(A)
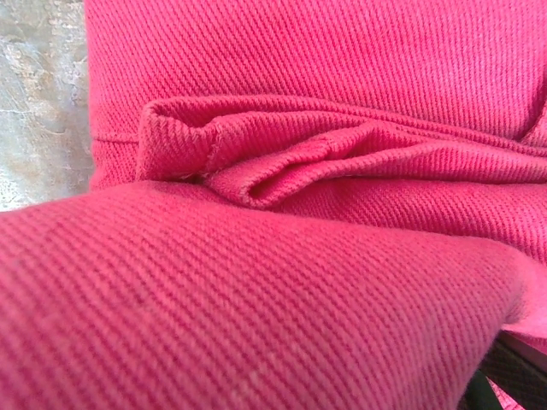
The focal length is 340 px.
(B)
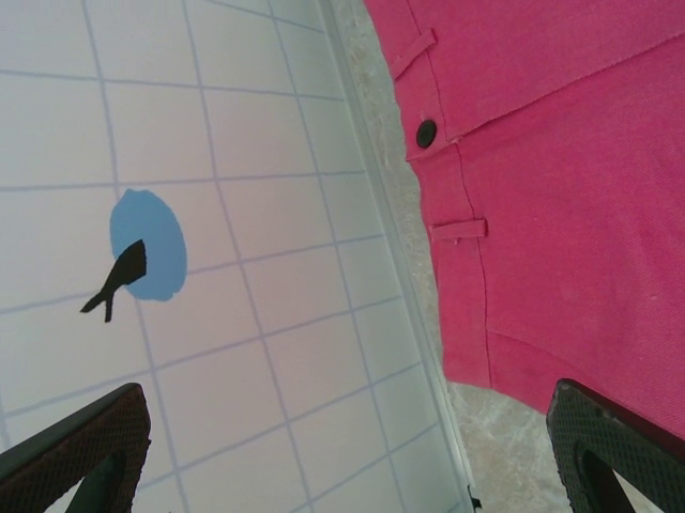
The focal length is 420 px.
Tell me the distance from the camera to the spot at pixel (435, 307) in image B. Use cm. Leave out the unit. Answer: 35.2
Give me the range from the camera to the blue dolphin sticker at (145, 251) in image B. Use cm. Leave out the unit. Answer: 30.5
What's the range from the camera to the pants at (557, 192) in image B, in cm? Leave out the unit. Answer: 25.3
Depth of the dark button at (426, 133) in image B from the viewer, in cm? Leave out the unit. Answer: 31.4
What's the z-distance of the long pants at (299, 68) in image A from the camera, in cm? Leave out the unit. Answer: 7.6
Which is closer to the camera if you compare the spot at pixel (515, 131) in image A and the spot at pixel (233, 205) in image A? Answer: spot at pixel (233, 205) in image A
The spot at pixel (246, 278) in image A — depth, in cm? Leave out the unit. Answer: 4.7
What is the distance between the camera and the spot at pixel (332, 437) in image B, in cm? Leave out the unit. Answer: 35.6
